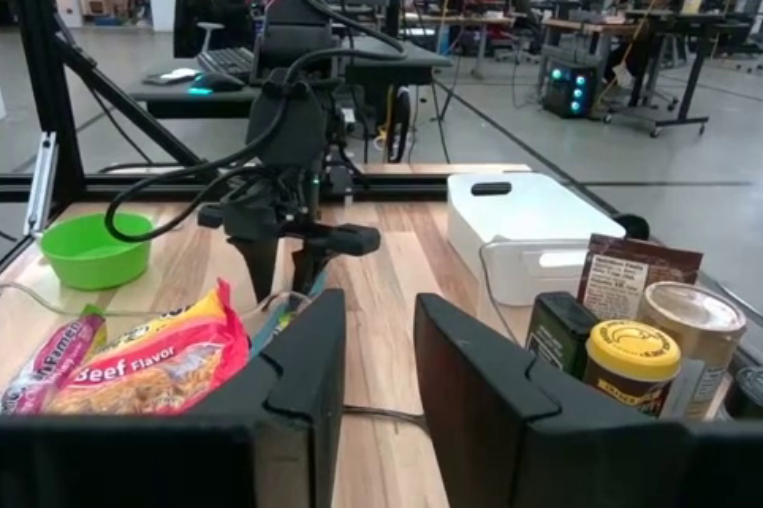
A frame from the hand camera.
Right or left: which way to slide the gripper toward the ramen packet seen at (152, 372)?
Left.
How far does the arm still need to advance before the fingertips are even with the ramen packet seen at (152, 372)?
About 12.8cm.
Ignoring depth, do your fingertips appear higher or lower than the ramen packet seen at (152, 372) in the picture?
Higher.
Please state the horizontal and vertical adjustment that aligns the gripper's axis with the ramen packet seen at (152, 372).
10.6cm left, then 11.0cm down.
